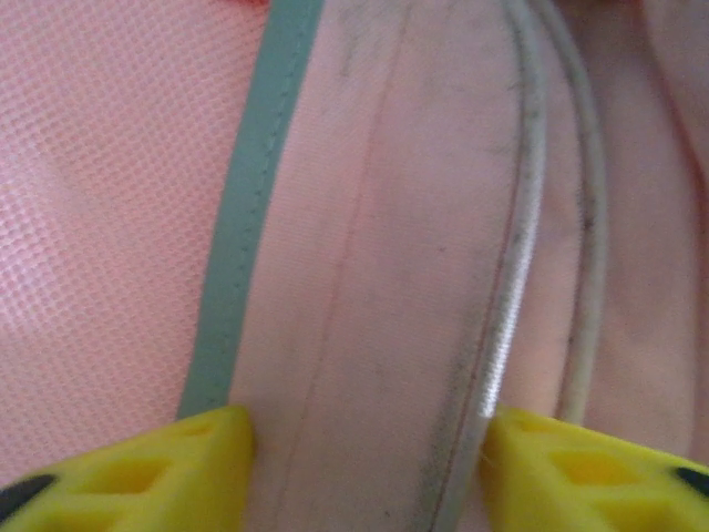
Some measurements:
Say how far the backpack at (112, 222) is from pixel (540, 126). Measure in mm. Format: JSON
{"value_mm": 93}
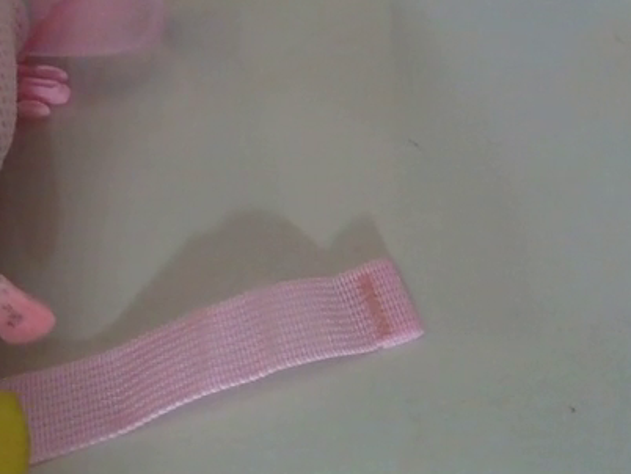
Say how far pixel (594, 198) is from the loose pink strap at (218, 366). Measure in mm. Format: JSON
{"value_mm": 122}
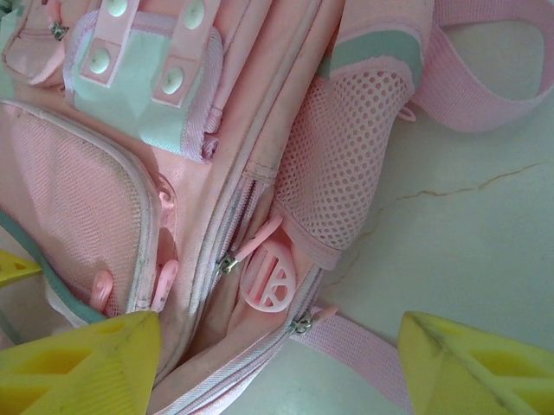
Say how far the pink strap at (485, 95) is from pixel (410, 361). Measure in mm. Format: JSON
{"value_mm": 123}
